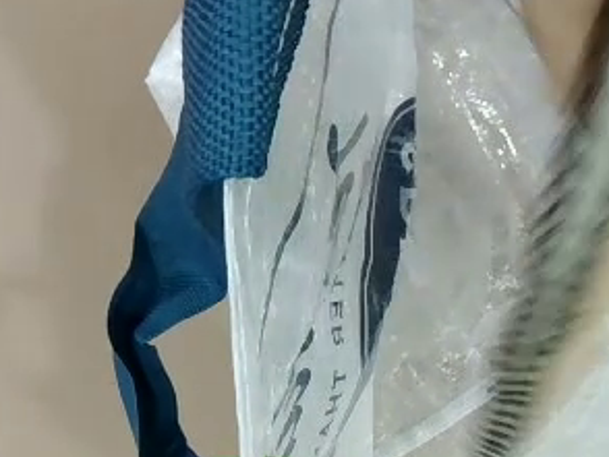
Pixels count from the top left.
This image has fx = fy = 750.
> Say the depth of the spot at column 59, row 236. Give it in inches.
The depth of the spot at column 59, row 236 is 14 inches.
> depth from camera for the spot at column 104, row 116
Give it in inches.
The distance from the camera to the spot at column 104, row 116 is 14 inches.
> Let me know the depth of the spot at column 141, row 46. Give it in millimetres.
The spot at column 141, row 46 appears at a camera distance of 367 millimetres.
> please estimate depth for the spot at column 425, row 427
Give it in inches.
The spot at column 425, row 427 appears at a camera distance of 15 inches.
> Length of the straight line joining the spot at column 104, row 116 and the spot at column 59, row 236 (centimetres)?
distance from the spot at column 104, row 116 to the spot at column 59, row 236 is roughly 6 centimetres
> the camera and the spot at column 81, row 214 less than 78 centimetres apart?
Yes.
